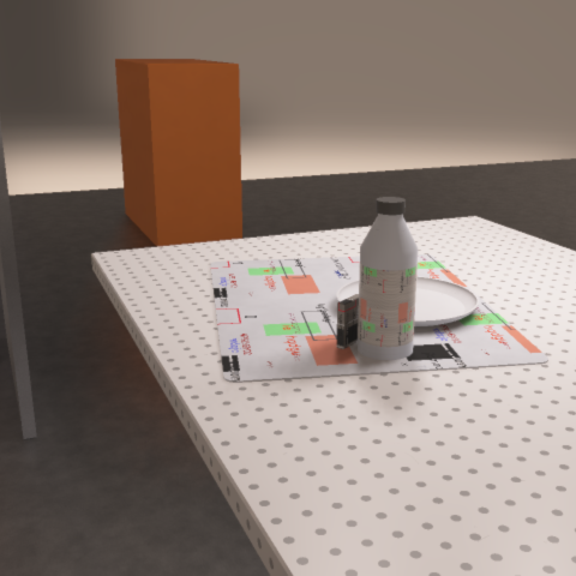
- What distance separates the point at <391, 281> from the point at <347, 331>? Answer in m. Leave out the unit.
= 0.087
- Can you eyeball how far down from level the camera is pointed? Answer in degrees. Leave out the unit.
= 18
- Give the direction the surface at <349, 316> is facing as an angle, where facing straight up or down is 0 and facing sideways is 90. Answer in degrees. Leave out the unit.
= 90
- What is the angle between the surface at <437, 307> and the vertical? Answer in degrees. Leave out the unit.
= 90
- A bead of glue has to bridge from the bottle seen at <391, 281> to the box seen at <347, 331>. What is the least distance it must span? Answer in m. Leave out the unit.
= 0.005
